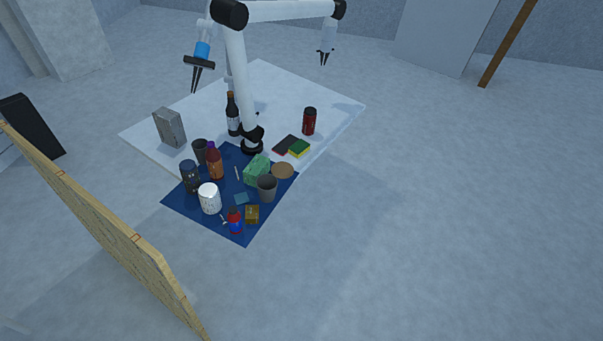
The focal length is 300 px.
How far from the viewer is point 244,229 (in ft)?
3.623

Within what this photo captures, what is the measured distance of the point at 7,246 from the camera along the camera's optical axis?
5.335ft

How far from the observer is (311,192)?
6.708 ft

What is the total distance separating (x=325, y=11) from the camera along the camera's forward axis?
4.058ft

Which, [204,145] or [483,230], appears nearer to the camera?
[204,145]

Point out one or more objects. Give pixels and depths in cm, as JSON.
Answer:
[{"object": "sponge", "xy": [299, 148], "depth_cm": 137.4}, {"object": "can", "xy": [210, 198], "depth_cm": 106.1}, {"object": "jar", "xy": [308, 121], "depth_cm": 141.5}]

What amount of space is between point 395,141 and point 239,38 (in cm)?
182.6

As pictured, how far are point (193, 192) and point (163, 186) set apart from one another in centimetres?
94.7

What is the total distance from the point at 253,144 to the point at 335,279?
2.886 feet

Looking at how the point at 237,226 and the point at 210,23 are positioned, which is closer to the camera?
the point at 237,226

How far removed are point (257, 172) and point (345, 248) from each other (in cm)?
85.9

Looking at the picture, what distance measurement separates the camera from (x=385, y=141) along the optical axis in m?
2.474

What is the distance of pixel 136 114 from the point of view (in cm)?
246.6

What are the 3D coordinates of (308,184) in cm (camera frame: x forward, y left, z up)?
(209.4, -4.8, -9.8)

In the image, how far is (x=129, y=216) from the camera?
181.0 cm

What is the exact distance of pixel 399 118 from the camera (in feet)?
8.904

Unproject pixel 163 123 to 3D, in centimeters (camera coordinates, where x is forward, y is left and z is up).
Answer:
(127.2, 59.2, 19.9)

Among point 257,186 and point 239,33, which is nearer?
point 239,33
